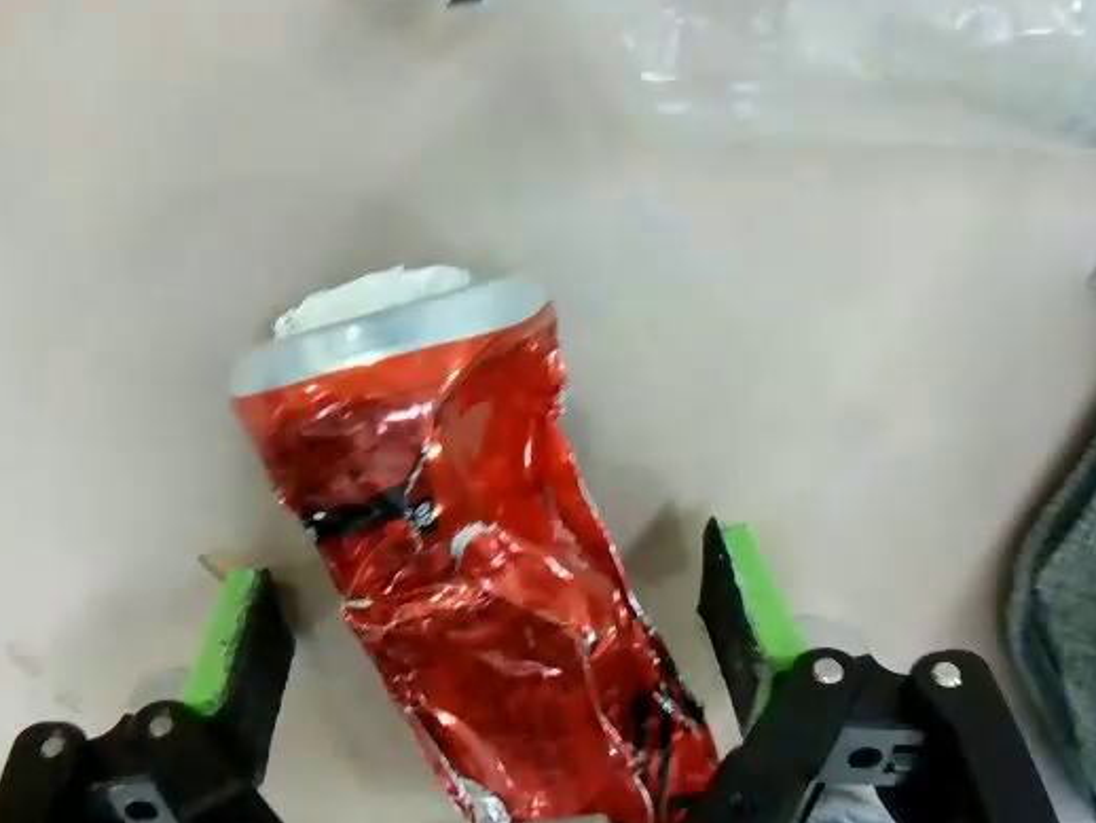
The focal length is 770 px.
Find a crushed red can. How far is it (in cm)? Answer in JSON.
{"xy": [400, 424], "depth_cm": 10.4}
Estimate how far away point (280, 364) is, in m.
0.104
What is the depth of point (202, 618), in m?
0.151
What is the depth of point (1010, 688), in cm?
17.3
